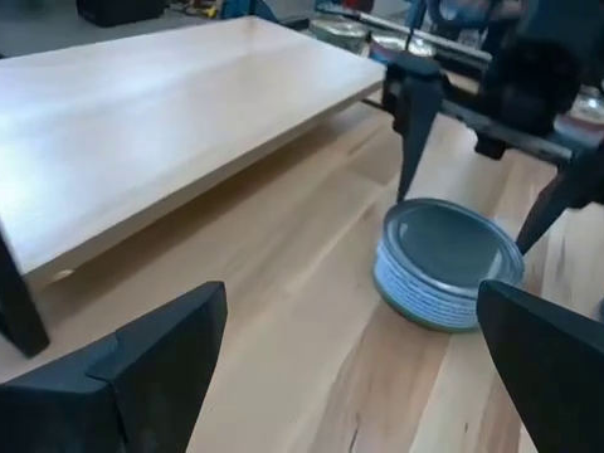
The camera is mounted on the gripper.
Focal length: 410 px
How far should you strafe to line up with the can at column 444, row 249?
It's 6.2 cm to the right.

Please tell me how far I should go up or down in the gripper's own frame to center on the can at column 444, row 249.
Shift 3.6 cm down.

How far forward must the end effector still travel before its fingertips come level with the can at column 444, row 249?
12.2 cm ahead.

